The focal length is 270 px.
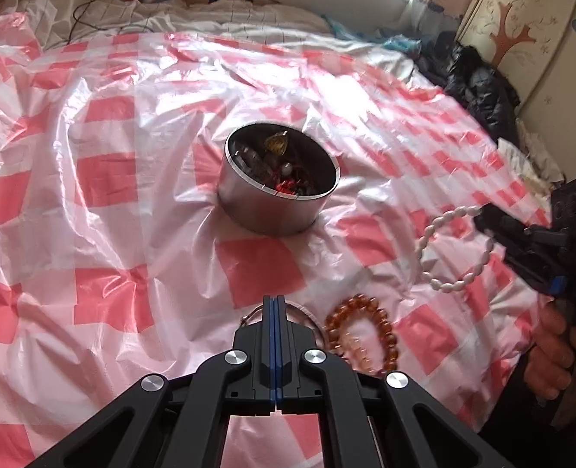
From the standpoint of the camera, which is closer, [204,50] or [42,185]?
[42,185]

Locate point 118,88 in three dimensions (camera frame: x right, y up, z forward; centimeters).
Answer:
(-20.8, 18.5, 24.6)

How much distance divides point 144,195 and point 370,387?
0.202m

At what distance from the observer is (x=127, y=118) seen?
0.723 feet

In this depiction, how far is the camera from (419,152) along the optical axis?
0.424 metres

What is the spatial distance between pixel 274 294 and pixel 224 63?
43.3 centimetres

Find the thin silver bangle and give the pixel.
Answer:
(305,310)

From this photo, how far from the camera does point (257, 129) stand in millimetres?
231

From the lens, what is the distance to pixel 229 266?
0.182 metres

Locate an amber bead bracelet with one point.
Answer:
(361, 336)

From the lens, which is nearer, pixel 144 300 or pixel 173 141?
pixel 144 300

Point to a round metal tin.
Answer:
(279,188)

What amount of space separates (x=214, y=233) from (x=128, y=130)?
0.144 meters

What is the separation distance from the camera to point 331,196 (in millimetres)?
268

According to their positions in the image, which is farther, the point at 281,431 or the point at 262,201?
the point at 262,201

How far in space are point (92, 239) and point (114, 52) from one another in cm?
42.0

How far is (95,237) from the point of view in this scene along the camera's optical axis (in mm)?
155

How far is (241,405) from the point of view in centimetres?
6.5

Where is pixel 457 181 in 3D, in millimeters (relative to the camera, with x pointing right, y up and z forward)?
(308, 95, 406)

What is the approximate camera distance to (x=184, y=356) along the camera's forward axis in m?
0.129

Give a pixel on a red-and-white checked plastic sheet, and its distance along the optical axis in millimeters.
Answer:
[96, 214], 164 millimeters
